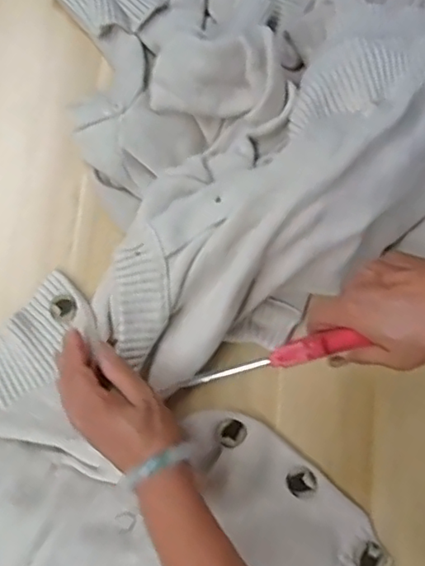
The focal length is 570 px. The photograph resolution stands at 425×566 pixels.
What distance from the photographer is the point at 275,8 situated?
575 millimetres

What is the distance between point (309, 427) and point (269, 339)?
0.294ft

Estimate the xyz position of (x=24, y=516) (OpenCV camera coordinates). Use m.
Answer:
(-0.160, 0.196, 0.500)

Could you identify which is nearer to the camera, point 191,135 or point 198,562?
point 198,562

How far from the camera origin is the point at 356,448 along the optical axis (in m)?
0.56

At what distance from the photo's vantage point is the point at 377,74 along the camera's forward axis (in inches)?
19.38

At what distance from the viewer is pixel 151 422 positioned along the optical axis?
47.0 cm

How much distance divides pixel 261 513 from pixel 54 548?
17.9cm

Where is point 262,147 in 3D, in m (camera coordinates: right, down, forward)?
(0.046, -0.128, 0.531)

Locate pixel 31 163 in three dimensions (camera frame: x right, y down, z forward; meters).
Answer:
(-0.190, -0.126, 0.581)

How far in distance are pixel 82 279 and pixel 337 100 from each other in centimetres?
29.3

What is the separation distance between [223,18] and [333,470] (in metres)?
0.47

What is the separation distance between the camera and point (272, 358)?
442mm

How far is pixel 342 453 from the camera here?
0.56m

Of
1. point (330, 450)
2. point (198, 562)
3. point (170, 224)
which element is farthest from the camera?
point (330, 450)

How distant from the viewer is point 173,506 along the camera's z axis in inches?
17.09

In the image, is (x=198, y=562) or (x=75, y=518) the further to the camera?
(x=75, y=518)

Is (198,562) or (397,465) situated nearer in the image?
(198,562)

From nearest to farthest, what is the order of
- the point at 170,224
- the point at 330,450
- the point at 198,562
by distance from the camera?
1. the point at 198,562
2. the point at 170,224
3. the point at 330,450

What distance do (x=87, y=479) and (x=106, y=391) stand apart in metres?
0.10

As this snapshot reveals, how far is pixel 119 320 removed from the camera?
1.676 ft

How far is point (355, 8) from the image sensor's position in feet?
1.83

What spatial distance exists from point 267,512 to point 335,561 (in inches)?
2.74
